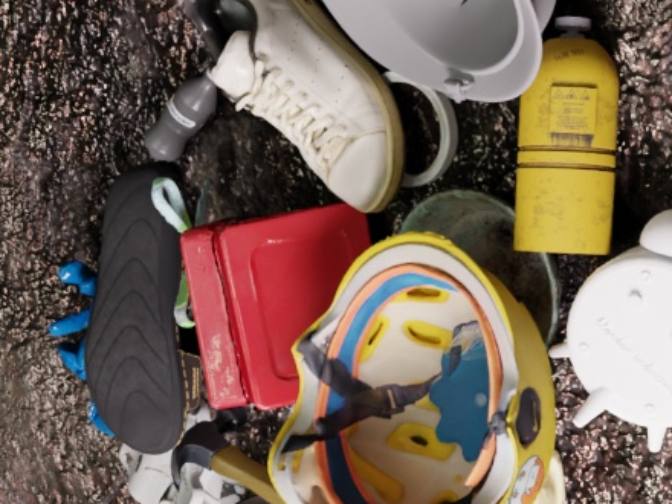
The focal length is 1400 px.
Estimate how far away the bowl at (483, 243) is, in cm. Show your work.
Edge pixels: (406, 215), (558, 329)
Actual span across the view ≈ 14.7 cm
Span in pixels = √((558 - 406)² + (329 - 215)²) = 190 px
Distance from the camera = focal length · actual span / span in pixels = 1400 · 14.7 / 190 = 108.3 cm
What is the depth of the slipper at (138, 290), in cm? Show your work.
Edge pixels: (138, 167), (138, 451)
Actual span across the view ≈ 25.7 cm
Span in pixels = 451 - 167 = 284 px
Distance from the camera = focal length · actual span / span in pixels = 1400 · 25.7 / 284 = 126.7 cm
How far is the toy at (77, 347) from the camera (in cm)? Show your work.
Edge pixels: (77, 260), (96, 428)
Actual span across the view ≈ 16.3 cm
Span in pixels = √((96 - 77)² + (428 - 260)²) = 169 px
Distance from the camera = focal length · actual span / span in pixels = 1400 · 16.3 / 169 = 135.0 cm
